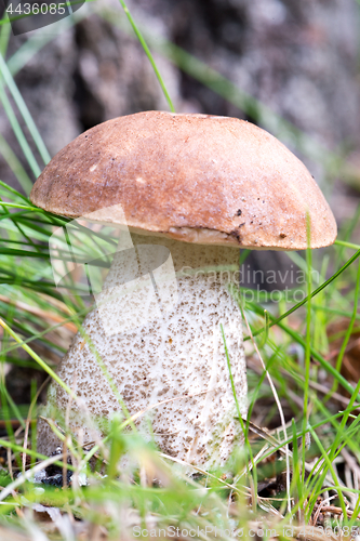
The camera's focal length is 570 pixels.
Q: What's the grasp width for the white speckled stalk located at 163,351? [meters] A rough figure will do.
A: Roughly 0.07 m
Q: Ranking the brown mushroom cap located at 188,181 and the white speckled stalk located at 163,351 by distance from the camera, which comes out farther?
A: The white speckled stalk
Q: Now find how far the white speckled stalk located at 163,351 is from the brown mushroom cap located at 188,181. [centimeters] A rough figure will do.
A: Roughly 6 cm
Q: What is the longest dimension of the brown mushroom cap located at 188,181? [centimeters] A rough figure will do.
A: Roughly 9 cm
